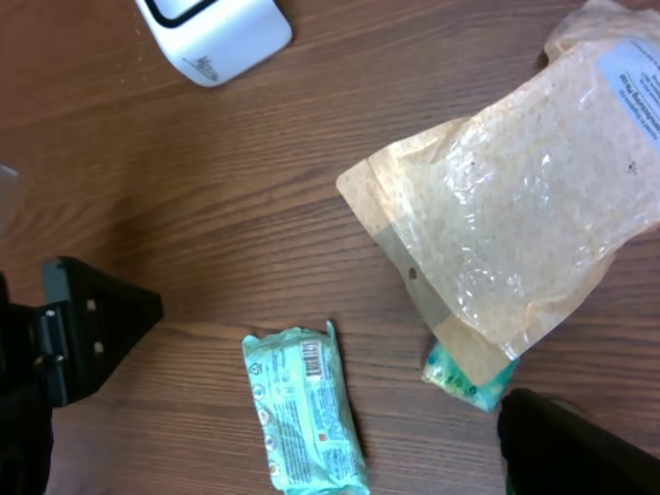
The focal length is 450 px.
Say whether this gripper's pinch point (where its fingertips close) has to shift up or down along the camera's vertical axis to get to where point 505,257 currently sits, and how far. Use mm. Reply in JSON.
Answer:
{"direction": "up", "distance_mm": 28}

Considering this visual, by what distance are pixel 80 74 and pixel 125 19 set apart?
7.0cm

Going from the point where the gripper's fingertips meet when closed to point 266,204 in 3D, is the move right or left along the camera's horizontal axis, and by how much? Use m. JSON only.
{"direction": "left", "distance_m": 0.043}

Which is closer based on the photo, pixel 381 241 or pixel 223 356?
pixel 381 241

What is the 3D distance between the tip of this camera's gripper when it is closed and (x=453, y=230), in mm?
206

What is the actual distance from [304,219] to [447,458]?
8.09 inches

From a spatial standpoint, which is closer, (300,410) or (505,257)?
(505,257)

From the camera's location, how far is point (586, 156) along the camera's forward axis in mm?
263

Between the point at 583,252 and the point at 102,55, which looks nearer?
the point at 583,252

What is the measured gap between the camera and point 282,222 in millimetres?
358

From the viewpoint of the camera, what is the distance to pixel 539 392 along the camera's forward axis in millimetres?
313

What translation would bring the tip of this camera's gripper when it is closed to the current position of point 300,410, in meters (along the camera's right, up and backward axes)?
(-0.014, -0.089, -0.242)

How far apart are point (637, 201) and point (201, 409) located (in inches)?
13.88

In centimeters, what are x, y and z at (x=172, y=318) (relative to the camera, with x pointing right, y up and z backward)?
(-14.2, -6.4, -39.0)

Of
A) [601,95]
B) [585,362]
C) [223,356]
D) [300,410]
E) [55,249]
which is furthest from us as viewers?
[55,249]

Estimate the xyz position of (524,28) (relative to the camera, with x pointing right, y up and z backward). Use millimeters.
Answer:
(128, 146, -307)

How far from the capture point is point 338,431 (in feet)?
1.07

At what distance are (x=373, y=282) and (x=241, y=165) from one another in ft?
0.47

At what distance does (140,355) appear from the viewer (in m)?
0.40

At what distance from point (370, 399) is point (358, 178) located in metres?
0.17

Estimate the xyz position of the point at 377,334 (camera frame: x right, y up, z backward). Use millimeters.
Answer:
(35, -66, -341)

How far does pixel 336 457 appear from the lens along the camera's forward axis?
328mm

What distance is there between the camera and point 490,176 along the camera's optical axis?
0.879 feet

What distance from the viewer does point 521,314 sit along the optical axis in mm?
280

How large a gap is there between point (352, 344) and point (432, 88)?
19.7 cm

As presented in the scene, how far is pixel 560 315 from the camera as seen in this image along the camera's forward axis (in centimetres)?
27.6

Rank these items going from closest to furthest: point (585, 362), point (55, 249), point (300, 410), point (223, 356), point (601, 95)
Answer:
point (601, 95)
point (585, 362)
point (300, 410)
point (223, 356)
point (55, 249)
